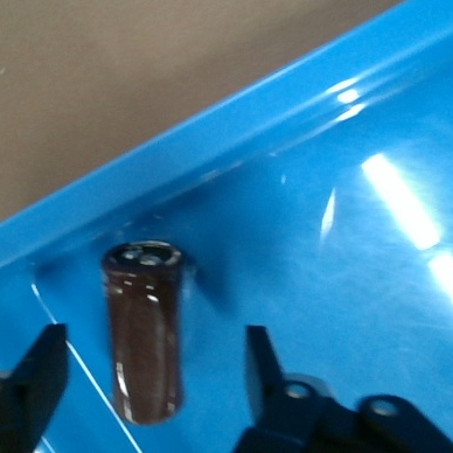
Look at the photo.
Query: Suppose the dark brown electrolytic capacitor gets flicked horizontally so it leaves the picture as soon as possible. Does it go right or left?
Result: left
Query: To set a cup down right next to the dark brown electrolytic capacitor, which side of the image should it go on, right or left?
Result: left
Query: In a left-right mirrored copy of this photo, which side shows the blue tray @ (357, 206), right or left?
Result: left
